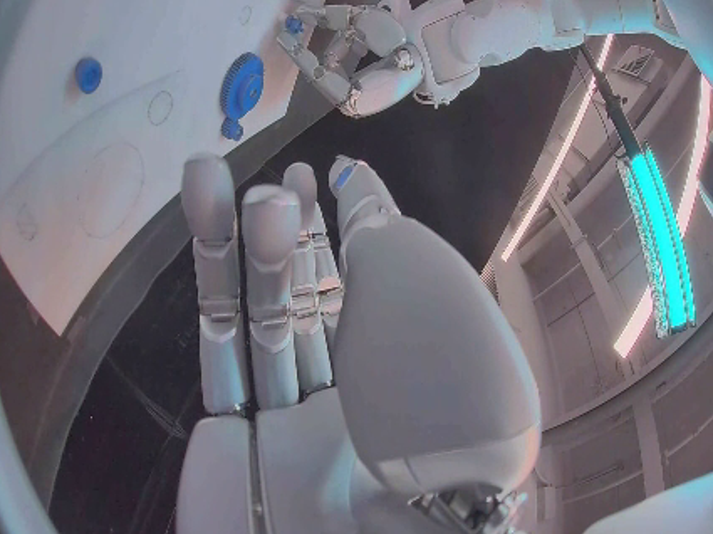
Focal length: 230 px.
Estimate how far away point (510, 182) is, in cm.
100.7
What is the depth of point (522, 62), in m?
0.735
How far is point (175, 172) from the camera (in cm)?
17.1
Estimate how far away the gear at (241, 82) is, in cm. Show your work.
True size ≈ 5.6 cm
Edge pixels: (241, 56), (241, 118)
Size in the image = 118 − 56 = 62 px
Distance from the camera = focal length × true size / size in the image = 230 × 5.6 / 62 = 20.8 cm
